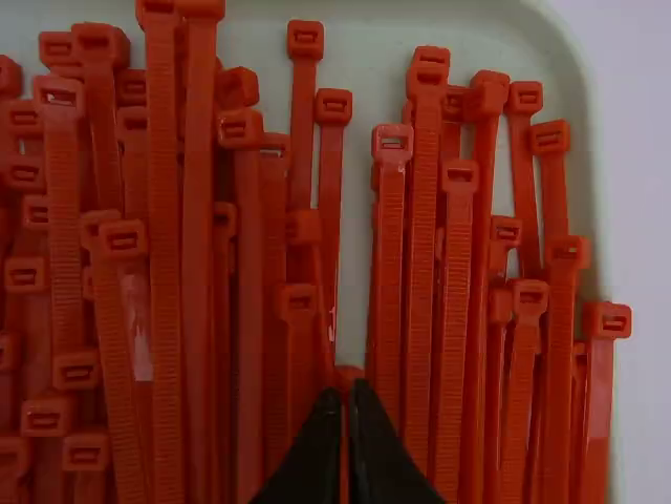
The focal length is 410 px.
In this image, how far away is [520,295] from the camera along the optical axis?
103 mm

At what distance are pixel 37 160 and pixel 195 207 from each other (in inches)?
1.51

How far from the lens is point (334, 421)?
0.241 ft

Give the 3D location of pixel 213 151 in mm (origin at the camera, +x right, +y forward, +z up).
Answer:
(-29, 91, 23)

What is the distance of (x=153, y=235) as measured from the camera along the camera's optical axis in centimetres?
8.8

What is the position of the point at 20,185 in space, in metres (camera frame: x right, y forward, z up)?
(-0.072, 0.090, 0.016)

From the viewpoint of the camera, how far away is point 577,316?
0.334 feet

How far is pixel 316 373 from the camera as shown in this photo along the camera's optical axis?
0.315 ft

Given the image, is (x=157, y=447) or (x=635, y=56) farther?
(x=635, y=56)

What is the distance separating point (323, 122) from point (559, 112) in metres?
0.065

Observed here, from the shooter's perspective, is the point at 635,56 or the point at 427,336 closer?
the point at 427,336

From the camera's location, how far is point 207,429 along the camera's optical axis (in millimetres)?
89

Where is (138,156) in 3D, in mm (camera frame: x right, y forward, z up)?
(-46, 91, 22)

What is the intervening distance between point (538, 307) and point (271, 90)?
0.086 m

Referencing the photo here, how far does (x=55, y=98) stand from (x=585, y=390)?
139 millimetres

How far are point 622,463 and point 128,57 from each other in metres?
0.167

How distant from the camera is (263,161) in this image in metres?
0.095

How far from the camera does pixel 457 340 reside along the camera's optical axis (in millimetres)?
98

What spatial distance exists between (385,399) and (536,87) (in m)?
0.090

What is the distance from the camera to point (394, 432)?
0.069 metres

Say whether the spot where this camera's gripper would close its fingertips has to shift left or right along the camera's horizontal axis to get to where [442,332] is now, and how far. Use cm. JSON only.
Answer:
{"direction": "right", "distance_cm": 2.3}

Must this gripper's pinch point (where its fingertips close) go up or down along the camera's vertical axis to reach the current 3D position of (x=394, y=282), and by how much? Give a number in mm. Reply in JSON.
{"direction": "up", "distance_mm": 28}

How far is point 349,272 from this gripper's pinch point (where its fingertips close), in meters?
0.032

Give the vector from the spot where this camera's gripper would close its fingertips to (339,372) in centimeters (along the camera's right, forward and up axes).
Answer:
(-0.2, 0.5, 0.6)
